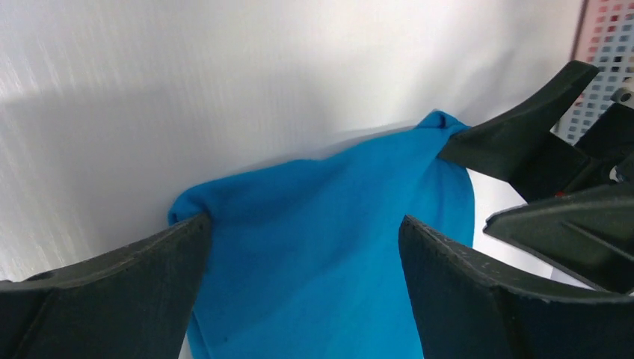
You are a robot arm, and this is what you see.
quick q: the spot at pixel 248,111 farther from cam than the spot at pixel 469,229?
nope

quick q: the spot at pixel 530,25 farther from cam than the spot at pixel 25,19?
yep

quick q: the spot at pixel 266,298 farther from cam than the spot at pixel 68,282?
yep

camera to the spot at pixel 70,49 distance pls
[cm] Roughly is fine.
10

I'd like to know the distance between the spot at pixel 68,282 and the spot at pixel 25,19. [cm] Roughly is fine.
8

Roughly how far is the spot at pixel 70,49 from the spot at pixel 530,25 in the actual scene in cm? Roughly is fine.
35

